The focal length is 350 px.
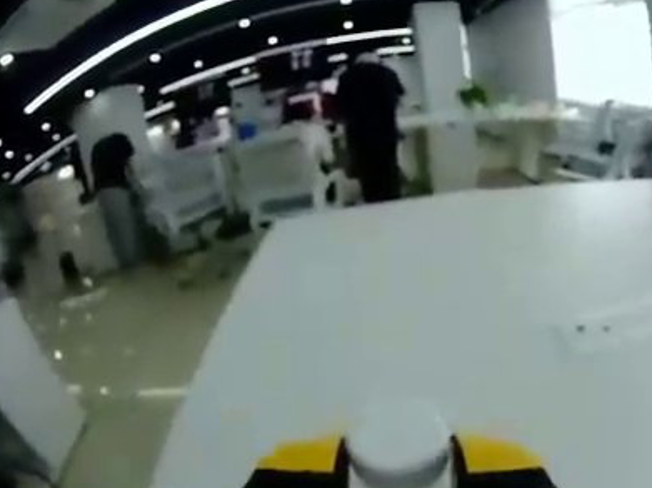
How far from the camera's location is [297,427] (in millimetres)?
302

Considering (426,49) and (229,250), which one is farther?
(426,49)

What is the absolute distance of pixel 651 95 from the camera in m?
1.89

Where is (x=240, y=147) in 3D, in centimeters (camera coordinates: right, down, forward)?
(-57.5, -64.0, 225.0)

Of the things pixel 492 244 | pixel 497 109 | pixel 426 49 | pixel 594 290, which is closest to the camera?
pixel 594 290

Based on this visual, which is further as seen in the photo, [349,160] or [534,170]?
[534,170]

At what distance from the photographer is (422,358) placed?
1.147 ft

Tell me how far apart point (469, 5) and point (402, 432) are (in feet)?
21.21

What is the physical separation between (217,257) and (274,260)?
8.284 ft

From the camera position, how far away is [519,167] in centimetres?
322.7

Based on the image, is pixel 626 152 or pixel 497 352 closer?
pixel 497 352

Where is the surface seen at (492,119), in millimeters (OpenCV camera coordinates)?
(1381, -1129, 2698)

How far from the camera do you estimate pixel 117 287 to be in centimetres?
332.0

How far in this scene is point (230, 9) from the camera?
3.89 metres

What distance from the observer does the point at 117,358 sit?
6.978 feet

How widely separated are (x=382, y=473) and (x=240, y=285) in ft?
1.84

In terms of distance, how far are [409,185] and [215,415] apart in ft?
10.27

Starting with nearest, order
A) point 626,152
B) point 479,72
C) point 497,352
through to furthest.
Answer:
point 497,352, point 626,152, point 479,72

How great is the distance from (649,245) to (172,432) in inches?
30.37

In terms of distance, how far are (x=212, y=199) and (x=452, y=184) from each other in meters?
1.95

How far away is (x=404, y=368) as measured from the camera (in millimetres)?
342

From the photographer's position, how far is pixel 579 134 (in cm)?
211.4

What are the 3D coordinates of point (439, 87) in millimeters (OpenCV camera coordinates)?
(1591, -2418, 4806)
